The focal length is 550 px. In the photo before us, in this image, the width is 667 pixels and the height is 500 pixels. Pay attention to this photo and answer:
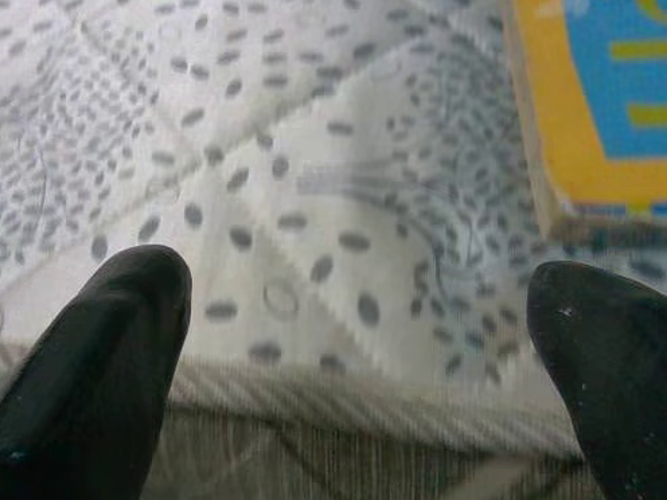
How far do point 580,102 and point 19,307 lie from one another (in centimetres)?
17.2

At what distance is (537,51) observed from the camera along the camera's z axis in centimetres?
17.5

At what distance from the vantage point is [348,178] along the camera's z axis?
0.163m

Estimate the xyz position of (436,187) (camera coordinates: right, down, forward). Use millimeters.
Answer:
(30, -18, 158)

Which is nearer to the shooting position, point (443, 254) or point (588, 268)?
point (588, 268)

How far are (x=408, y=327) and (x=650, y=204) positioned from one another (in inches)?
2.72

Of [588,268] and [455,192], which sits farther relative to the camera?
[455,192]

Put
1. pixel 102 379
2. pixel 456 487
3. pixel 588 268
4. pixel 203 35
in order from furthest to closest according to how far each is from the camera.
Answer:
pixel 203 35 > pixel 456 487 > pixel 588 268 > pixel 102 379

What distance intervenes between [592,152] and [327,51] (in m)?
0.095

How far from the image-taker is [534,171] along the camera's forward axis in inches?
6.10

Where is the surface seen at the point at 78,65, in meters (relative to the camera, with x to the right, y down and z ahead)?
(-0.098, -0.071, 0.209)

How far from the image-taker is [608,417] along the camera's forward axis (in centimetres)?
7.7

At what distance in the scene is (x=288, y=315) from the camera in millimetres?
143

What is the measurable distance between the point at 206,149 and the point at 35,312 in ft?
0.229

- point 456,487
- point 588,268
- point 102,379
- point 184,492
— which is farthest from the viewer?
point 184,492

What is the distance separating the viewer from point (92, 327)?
0.071 meters

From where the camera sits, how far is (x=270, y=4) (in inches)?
8.35

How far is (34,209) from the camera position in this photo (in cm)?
17.4

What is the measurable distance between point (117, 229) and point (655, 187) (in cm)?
15.0

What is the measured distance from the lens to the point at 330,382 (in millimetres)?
134

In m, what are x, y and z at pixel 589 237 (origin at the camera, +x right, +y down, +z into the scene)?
(0.067, -0.003, 0.143)

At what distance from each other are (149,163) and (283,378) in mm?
87

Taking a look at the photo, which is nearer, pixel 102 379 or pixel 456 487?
pixel 102 379
